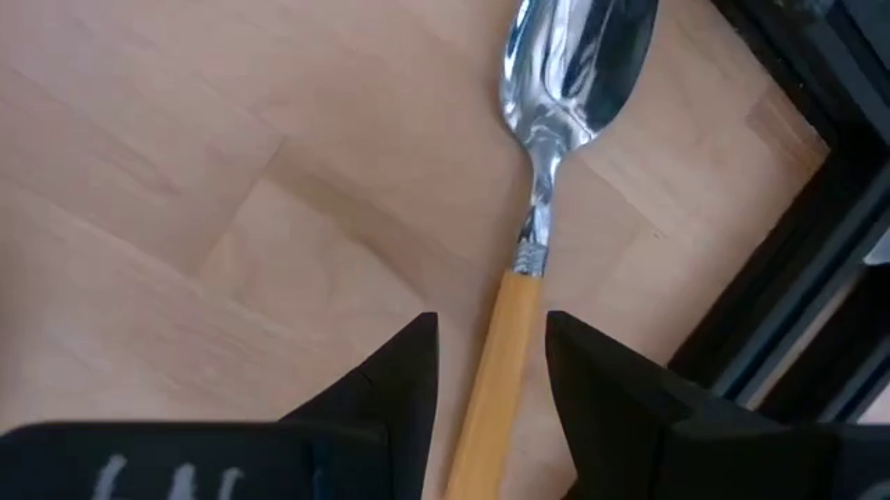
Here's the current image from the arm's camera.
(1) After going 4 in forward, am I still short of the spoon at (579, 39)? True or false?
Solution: false
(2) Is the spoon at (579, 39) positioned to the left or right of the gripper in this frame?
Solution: right
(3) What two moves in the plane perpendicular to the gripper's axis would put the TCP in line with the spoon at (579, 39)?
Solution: right by 1.1 in, up by 2.7 in
